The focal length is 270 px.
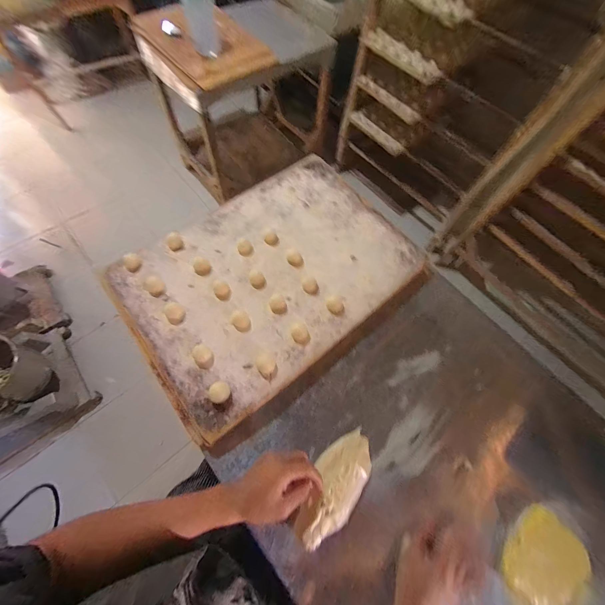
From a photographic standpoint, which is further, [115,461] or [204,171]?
[204,171]

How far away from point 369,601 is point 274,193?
0.79m

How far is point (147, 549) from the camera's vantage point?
33.7 cm

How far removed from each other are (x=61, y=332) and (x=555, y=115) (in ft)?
7.66

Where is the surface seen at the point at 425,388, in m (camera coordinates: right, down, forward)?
(0.246, 0.173, 0.532)

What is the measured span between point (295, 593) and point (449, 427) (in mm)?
370

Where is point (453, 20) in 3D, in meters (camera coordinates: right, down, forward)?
(0.583, -1.086, 1.022)

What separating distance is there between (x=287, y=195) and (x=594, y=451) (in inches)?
38.02

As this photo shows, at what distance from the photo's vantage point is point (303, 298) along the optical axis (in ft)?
1.84

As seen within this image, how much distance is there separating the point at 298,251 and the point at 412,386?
1.236 feet

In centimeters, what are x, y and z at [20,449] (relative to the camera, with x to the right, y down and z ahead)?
(-123.2, 64.3, 116.0)

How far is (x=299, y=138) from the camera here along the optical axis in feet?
7.02

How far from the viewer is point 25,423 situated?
115.6 cm

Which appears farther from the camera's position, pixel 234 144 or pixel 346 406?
pixel 234 144

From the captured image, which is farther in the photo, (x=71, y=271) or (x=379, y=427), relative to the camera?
(x=71, y=271)

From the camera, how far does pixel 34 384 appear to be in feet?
3.58

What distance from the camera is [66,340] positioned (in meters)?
1.37

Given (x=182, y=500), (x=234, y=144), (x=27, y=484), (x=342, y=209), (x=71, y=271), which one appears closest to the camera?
(x=182, y=500)

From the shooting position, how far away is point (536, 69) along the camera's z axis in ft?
3.13

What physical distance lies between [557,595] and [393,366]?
404 millimetres

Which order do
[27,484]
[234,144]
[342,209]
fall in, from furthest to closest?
[234,144], [27,484], [342,209]

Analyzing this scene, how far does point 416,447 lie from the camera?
49.1cm

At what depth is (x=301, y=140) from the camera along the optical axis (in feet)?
7.03
